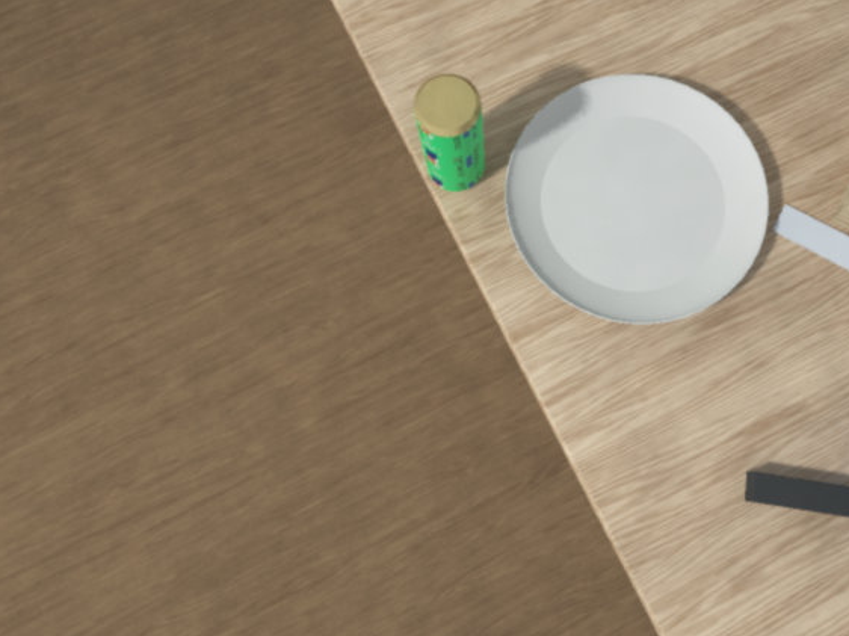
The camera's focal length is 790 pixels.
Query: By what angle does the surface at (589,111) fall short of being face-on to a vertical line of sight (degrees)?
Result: 25
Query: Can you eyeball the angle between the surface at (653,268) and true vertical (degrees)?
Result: 90
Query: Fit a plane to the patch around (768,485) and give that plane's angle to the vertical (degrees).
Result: 90
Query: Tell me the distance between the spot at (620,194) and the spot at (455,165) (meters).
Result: 0.16
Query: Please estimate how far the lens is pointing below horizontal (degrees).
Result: 78
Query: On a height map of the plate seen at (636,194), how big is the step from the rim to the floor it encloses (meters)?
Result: 0.02
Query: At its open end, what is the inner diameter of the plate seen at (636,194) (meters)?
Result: 0.23
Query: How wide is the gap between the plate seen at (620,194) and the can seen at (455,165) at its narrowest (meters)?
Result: 0.02
